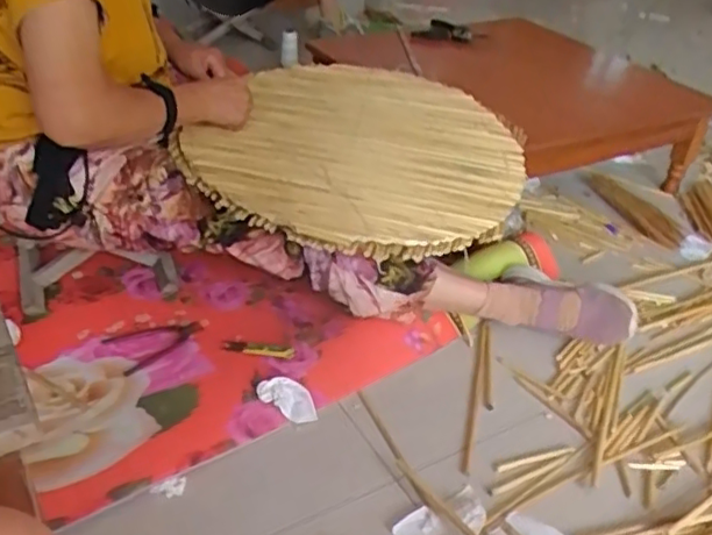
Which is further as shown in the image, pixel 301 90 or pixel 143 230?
pixel 301 90

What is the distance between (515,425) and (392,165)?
0.44 meters

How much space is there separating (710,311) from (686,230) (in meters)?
0.29

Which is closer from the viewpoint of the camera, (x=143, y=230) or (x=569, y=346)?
(x=143, y=230)

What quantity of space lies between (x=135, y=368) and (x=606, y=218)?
1058 millimetres

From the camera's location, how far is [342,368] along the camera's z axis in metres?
1.11

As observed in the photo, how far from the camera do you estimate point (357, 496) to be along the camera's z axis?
921 millimetres

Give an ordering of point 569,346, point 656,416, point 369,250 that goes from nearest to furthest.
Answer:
point 369,250 < point 656,416 < point 569,346

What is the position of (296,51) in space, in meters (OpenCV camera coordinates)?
(-0.197, -0.708, 2.287)

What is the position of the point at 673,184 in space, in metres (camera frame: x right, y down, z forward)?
(0.752, -0.197, 1.653)

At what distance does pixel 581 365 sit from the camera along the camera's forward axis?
114.7 centimetres

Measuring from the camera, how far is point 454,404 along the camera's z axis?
1.06m

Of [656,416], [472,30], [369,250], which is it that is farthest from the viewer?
[472,30]

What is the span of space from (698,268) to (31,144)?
4.021ft

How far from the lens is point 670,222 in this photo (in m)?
1.54

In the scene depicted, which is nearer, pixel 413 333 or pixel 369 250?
pixel 369 250

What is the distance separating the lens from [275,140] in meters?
1.13

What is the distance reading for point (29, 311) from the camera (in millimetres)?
1152

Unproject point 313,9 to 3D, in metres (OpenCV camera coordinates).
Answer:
(-0.148, -0.899, 2.432)

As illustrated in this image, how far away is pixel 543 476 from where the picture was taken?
37.62 inches

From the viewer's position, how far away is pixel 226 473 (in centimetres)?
93.3

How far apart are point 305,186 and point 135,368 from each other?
0.38m

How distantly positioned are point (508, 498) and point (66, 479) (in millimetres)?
573
